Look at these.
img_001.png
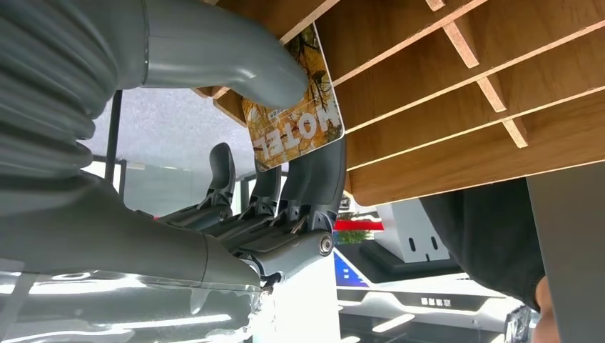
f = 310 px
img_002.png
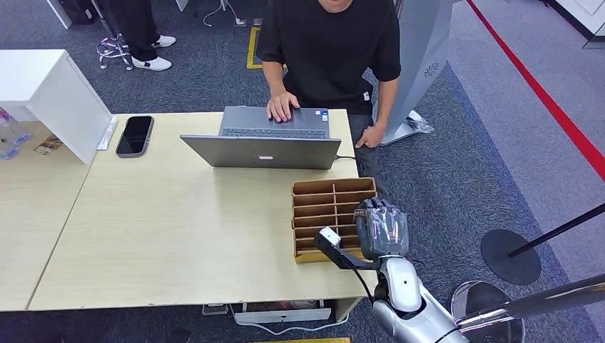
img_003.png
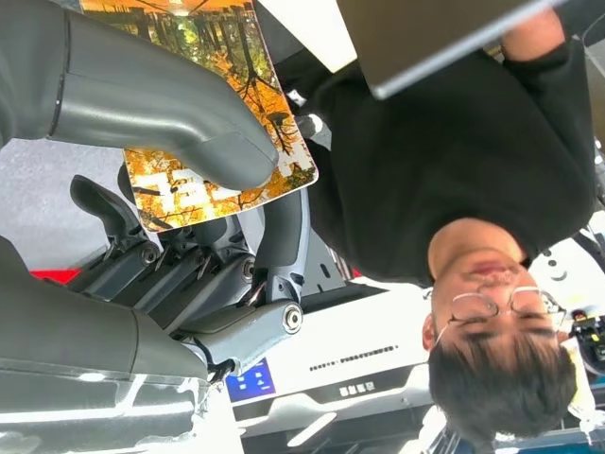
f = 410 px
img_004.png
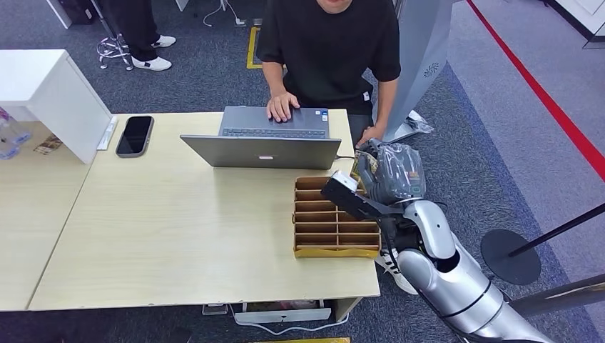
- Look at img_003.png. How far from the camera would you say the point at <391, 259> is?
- 28.9 inches
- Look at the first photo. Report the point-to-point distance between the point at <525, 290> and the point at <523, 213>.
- 6.1 inches
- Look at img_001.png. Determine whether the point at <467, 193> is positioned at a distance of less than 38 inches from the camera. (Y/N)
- Y
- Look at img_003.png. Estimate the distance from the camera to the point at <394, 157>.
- 28.2 inches
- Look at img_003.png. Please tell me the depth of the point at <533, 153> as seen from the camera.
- 25.9 inches
